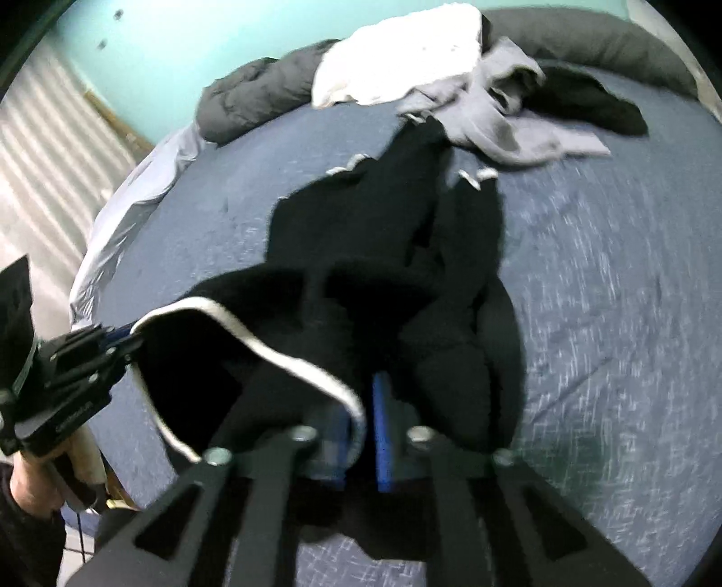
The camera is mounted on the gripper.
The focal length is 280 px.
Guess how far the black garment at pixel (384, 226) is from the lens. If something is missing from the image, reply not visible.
23 cm
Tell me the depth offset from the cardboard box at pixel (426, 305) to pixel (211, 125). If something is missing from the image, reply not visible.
not visible
